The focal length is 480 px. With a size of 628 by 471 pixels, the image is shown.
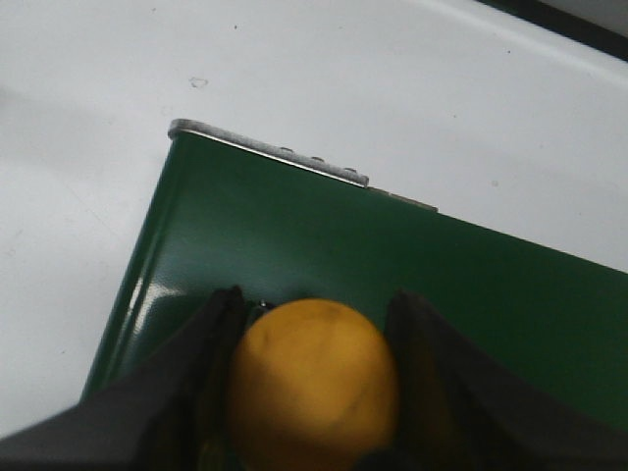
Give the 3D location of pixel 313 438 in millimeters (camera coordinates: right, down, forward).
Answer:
(0, 45, 98)

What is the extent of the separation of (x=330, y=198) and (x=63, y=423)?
5.38 inches

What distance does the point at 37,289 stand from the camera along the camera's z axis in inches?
8.85

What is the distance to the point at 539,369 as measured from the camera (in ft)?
0.647

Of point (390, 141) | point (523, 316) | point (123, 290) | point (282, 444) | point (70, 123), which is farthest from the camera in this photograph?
point (390, 141)

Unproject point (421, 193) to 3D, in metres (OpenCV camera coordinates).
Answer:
(0.062, -0.012, 0.278)

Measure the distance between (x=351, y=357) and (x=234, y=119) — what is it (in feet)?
0.605

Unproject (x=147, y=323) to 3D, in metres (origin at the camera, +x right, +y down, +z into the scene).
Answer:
(-0.058, 0.038, 0.169)

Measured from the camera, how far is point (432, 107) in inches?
11.44

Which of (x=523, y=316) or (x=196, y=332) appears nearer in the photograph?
(x=196, y=332)

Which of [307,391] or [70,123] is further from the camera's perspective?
[70,123]

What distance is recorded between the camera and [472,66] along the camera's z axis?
30.3 cm

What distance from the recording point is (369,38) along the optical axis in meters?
0.291

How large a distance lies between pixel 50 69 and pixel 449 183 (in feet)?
0.733

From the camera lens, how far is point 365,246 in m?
0.191

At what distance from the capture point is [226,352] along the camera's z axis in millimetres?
109

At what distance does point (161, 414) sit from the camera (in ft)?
0.223

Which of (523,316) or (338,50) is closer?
(523,316)

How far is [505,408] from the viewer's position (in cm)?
7.1

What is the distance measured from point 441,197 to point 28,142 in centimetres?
21.9

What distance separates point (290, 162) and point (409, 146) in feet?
0.375

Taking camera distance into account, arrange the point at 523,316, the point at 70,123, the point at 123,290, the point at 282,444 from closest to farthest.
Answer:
the point at 282,444, the point at 123,290, the point at 523,316, the point at 70,123
